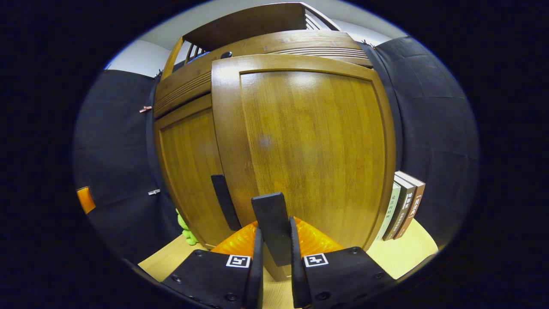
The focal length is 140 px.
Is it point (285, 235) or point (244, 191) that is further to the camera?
point (244, 191)

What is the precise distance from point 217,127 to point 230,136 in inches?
0.74

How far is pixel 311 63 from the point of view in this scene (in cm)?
13.6

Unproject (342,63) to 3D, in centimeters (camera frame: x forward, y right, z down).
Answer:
(14.1, 10.1, -16.2)

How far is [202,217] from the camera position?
0.986 ft

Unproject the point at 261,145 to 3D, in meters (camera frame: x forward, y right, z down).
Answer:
(0.154, -0.016, -0.016)

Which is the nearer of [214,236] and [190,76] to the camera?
[190,76]

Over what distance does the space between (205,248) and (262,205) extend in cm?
61.5

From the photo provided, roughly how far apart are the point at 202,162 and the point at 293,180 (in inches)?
7.87

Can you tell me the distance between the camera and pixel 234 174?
0.150 m

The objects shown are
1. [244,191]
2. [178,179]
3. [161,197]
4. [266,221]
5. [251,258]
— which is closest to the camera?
[251,258]

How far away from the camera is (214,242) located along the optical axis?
0.326 meters

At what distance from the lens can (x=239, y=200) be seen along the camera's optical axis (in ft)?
0.515

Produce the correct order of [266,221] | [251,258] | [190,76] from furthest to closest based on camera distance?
1. [190,76]
2. [266,221]
3. [251,258]

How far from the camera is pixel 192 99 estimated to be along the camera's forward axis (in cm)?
23.8

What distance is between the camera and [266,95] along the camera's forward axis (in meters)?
0.144

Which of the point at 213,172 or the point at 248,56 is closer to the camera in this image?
the point at 248,56

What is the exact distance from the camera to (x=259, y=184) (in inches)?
6.27

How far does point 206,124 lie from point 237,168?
16.3 centimetres

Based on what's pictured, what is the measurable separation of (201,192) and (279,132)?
0.247m

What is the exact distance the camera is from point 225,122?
136 millimetres

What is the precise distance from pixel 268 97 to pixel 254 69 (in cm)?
4.6

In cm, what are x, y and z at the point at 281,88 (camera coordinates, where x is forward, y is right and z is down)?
(14.5, 0.7, -9.4)
